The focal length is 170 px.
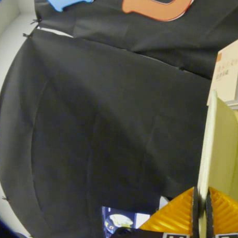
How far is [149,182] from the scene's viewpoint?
930 millimetres

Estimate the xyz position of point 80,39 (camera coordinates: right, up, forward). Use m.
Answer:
(-0.341, 0.575, 1.007)

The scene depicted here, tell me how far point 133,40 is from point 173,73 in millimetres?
328

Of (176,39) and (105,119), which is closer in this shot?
(176,39)

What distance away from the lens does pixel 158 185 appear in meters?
0.920

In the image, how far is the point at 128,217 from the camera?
2.809ft

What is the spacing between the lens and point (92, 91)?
0.985 meters

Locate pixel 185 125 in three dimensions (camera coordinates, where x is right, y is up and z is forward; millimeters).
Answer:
(378, -45, 902)

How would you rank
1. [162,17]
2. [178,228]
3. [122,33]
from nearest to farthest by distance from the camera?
[178,228], [162,17], [122,33]

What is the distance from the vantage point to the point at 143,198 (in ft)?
3.058

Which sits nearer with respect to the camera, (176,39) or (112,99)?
(176,39)

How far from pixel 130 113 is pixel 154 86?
0.731 ft

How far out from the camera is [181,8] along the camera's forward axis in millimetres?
513

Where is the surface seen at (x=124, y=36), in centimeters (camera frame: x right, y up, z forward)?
(-2.3, 51.8, 85.3)

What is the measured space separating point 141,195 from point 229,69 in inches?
36.17

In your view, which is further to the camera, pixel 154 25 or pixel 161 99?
pixel 161 99

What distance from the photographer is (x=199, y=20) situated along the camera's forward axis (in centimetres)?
52.7

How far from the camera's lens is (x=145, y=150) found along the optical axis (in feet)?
3.076

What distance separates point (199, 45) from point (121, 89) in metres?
0.504

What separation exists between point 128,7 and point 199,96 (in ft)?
2.323

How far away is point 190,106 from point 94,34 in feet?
2.662

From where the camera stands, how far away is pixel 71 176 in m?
0.984

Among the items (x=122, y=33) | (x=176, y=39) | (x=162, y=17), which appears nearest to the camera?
(x=162, y=17)
